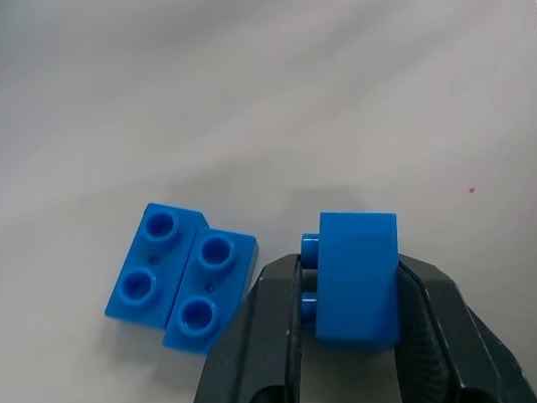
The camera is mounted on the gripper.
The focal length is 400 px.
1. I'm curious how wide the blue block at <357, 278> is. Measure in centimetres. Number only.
1.8
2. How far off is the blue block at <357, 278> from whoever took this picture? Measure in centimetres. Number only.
8.8
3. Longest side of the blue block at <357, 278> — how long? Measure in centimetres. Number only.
3.0
